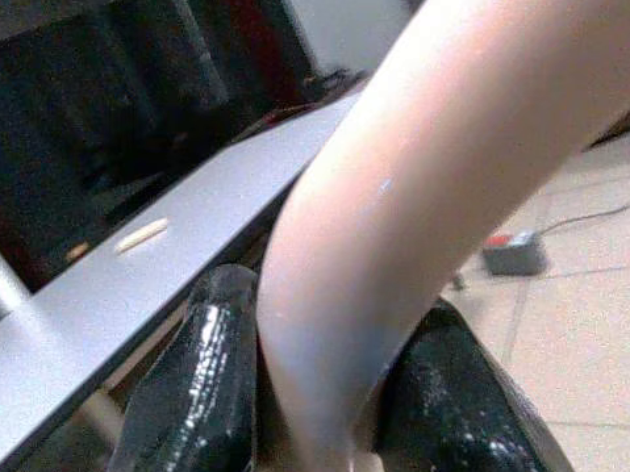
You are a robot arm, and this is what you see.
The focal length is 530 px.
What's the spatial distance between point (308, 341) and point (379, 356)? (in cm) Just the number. 1
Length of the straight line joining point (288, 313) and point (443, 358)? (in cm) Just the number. 2
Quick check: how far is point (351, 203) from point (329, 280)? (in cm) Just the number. 1
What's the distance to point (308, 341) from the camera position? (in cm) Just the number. 6
